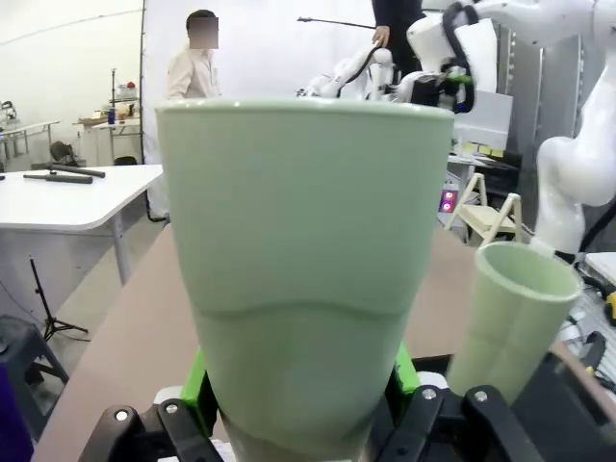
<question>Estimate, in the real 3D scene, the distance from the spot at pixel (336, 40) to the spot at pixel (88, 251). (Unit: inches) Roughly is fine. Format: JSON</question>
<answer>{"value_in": 108}</answer>
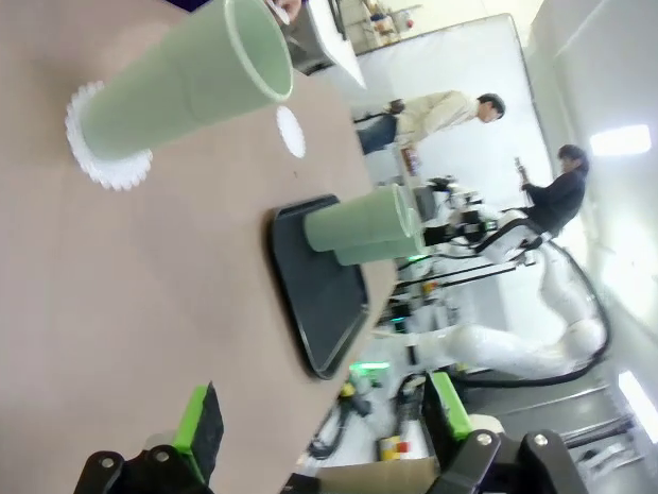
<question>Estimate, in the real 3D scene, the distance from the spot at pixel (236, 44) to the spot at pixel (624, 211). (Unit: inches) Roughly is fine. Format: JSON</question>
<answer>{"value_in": 139}</answer>
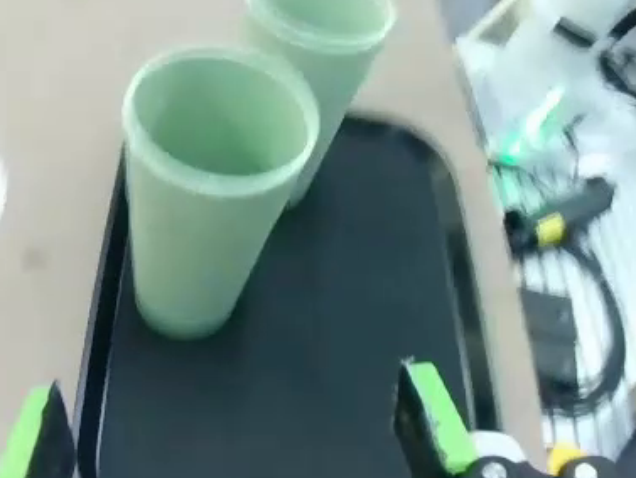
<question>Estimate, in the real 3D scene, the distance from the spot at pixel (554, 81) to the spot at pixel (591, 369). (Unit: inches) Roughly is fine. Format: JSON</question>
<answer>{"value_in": 14}</answer>
